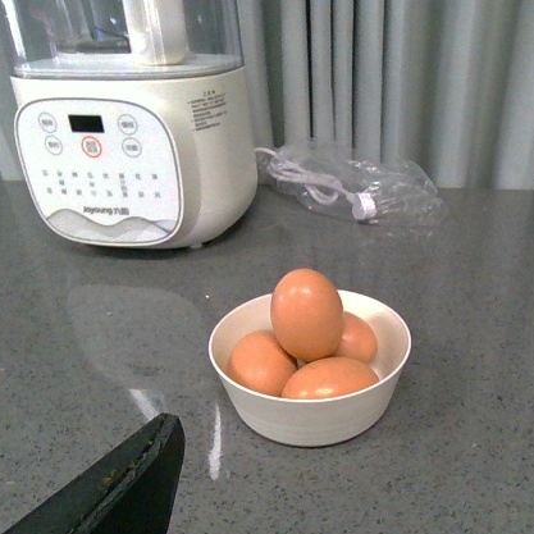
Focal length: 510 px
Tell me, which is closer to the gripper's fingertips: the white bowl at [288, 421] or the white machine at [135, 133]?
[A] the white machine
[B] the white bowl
[B]
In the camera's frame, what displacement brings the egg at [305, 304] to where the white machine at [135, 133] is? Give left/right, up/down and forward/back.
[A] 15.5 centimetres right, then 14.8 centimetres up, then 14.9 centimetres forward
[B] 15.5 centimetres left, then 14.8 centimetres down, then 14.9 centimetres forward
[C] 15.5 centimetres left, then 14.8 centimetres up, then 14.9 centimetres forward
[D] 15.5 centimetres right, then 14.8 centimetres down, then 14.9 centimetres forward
[C]
